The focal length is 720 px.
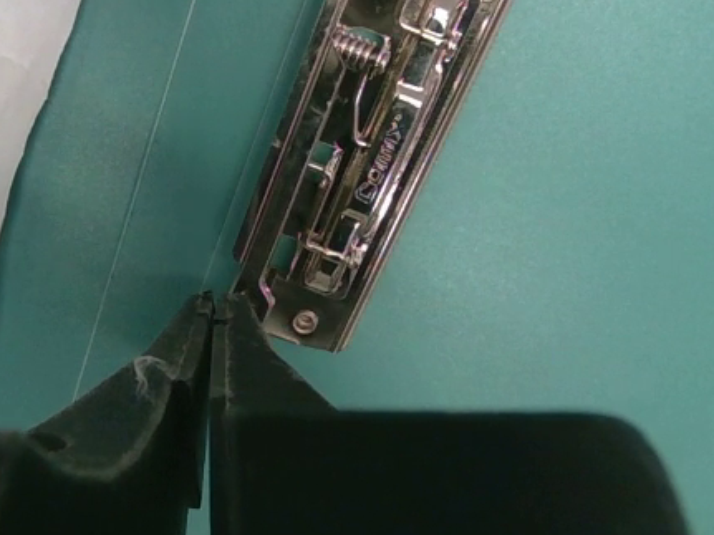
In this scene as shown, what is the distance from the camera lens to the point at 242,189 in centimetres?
14.9

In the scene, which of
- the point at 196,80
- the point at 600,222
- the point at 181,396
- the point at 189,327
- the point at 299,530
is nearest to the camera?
the point at 299,530

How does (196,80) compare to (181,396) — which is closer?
(181,396)

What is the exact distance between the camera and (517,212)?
0.516 ft

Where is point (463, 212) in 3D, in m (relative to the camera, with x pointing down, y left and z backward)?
(-0.012, -0.022, -0.156)

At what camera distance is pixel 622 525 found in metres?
0.03

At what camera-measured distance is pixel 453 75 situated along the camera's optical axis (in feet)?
0.46

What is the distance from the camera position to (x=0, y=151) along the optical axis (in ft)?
0.46

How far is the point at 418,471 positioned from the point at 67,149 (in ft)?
0.42

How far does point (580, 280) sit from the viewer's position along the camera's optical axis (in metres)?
0.17

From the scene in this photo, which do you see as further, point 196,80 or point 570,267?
point 570,267

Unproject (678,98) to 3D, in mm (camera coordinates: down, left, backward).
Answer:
(-33, -62, -150)

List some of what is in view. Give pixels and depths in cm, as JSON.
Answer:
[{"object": "open teal folder", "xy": [704, 153], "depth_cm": 15.5}]

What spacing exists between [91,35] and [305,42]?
4.2 centimetres

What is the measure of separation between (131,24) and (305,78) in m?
0.04

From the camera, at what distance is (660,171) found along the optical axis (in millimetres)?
156

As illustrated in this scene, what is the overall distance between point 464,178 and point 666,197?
0.04m

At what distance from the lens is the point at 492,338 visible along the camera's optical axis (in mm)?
170
